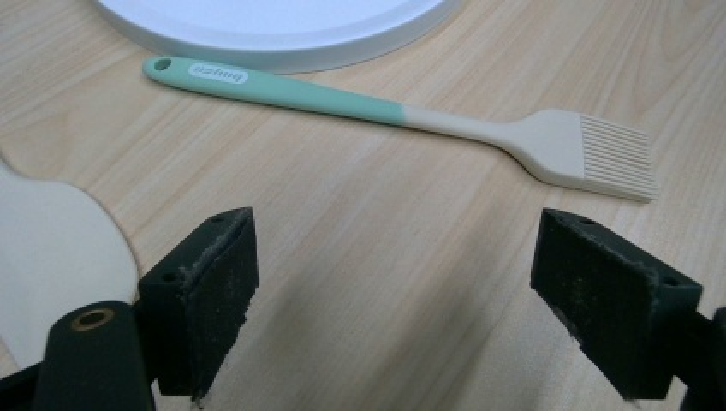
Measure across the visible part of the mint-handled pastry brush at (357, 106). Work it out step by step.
True size ≈ 20.3 cm
Edges: (144, 64), (650, 165)
Size in the image = √((650 - 144)² + (165 - 64)²) = 516 px
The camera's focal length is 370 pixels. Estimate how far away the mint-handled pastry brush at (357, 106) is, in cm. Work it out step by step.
Distance from the camera = focal length · true size / size in the image = 370 · 20.3 / 516 = 14.6 cm
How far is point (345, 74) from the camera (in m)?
0.160
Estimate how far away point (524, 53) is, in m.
0.170
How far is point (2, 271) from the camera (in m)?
0.119
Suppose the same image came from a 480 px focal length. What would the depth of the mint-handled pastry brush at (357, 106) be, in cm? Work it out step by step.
Distance from the camera = focal length · true size / size in the image = 480 · 20.3 / 516 = 18.9 cm
